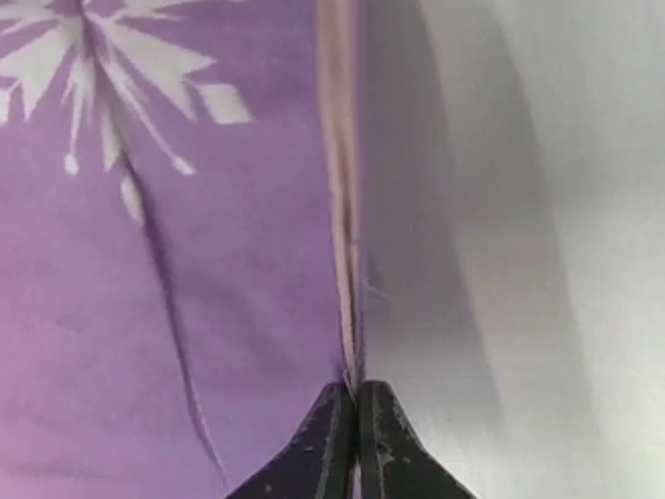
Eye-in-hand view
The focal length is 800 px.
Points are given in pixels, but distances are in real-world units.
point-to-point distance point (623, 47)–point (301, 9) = 0.055 m
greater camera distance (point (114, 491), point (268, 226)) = point (114, 491)
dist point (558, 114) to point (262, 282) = 0.072 m
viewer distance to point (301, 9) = 0.142 m
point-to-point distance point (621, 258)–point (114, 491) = 0.156 m
